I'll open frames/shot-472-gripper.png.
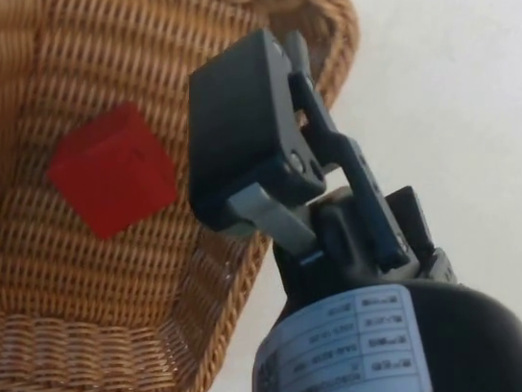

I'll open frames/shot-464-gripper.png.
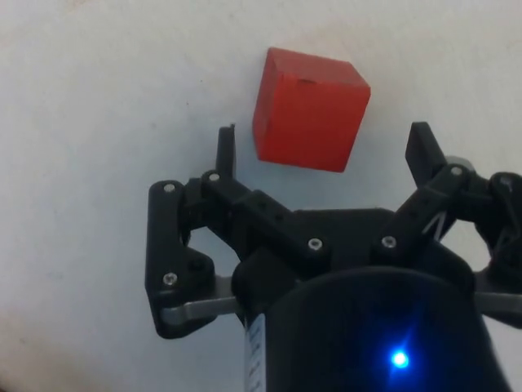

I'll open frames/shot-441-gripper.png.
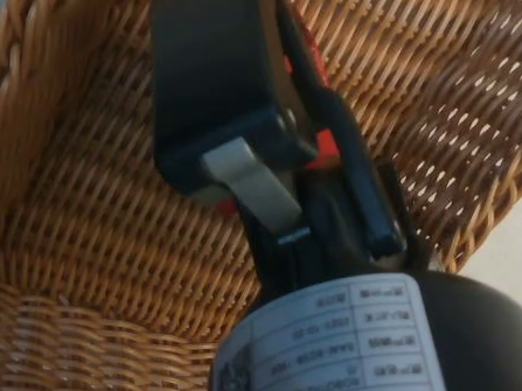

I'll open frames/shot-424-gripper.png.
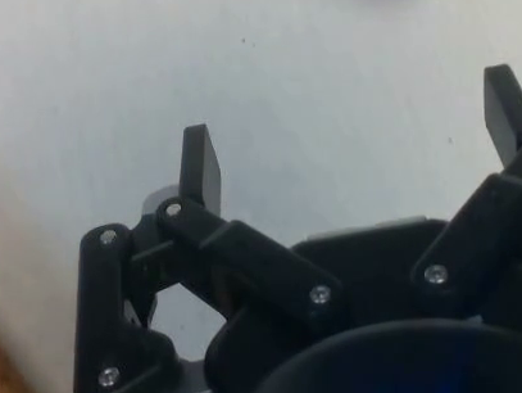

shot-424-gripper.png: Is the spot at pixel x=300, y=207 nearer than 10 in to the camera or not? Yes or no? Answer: no
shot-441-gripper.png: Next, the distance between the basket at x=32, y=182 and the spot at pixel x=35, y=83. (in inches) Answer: Estimated: 2.7 in.
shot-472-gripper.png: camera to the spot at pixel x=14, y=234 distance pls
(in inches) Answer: 14.9 in.
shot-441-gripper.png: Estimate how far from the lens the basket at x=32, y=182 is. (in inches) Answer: Depth: 11.5 in.
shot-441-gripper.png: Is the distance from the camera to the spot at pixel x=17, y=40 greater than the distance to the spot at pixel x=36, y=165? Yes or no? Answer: no
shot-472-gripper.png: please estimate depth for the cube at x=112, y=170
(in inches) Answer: The camera is 12.6 in from the cube at x=112, y=170.
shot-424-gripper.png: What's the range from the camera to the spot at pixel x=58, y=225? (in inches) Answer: 18.7 in or so.
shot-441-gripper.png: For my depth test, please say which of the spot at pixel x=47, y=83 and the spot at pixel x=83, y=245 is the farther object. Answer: The more distant is the spot at pixel x=83, y=245.
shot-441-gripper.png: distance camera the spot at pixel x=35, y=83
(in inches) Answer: Estimated at 9.3 in.
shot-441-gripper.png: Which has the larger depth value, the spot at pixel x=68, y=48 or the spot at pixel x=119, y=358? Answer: The spot at pixel x=119, y=358.
